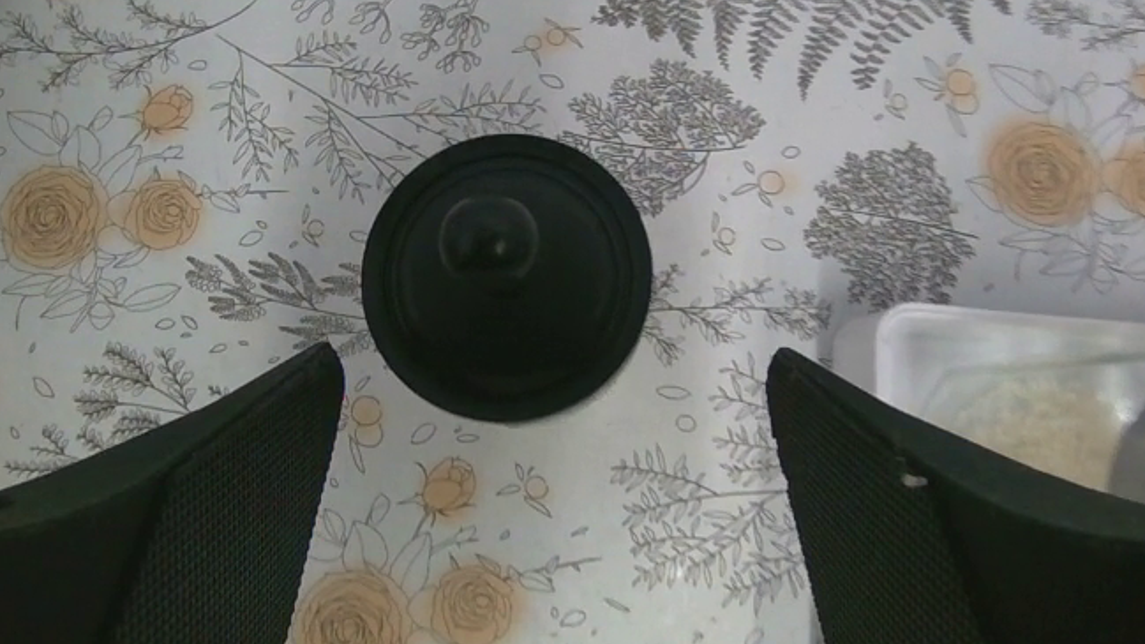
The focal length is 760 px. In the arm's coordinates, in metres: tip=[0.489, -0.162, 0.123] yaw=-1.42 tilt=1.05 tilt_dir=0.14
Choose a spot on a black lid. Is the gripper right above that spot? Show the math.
Black lid: pixel (505, 260)
Spot straight below the gripper: (557, 364)
Gap right in the image ≈ -0.008 m
Gap up in the image ≈ 0.014 m
Image right, in the arm's axes = (cos(yaw), sin(yaw)) = (cos(-1.42), sin(-1.42)) = (0.150, -0.989)
Image up, in the arm's axes = (-sin(yaw), cos(yaw)) = (0.989, 0.150)
Move = gap right * image right + gap up * image up = -0.008 * (0.150, -0.989) + 0.014 * (0.989, 0.150) = (0.013, 0.010) m
New position = tip + move = (0.489, -0.162) + (0.013, 0.010) = (0.502, -0.152) m
Length of the move = sqrt(0.013^2 + 0.010^2) = 0.016 m
Lined up (within 0.02 m)? 0.016 < 0.02, so yes
